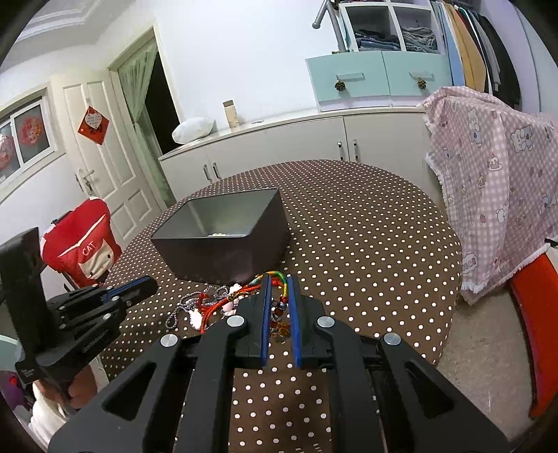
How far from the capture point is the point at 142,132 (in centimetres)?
194.2

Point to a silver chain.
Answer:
(183, 307)

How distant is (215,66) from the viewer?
3.885ft

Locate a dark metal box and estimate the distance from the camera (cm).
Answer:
(223,251), 19.2 cm

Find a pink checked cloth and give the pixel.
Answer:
[488,174]

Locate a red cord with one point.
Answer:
(213, 309)

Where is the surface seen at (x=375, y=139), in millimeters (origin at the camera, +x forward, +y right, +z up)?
(848, 436, 396)

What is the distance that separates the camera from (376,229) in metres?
0.240

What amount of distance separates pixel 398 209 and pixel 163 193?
2585 millimetres

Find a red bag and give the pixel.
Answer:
[87,247]

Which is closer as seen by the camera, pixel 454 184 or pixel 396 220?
pixel 396 220

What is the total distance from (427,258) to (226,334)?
0.201 m

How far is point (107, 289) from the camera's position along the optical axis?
0.511ft

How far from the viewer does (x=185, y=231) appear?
280 mm

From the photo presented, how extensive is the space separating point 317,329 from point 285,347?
9.6cm

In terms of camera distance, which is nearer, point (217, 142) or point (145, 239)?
point (145, 239)

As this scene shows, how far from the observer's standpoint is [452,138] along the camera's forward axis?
2.020 feet

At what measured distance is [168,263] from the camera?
9.37 inches

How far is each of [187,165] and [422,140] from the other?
1285 millimetres

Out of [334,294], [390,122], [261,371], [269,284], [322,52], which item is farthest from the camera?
[322,52]

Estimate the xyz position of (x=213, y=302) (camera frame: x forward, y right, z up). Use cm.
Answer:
(20.8, -6.8, -7.9)

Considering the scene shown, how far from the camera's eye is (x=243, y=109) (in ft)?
4.440
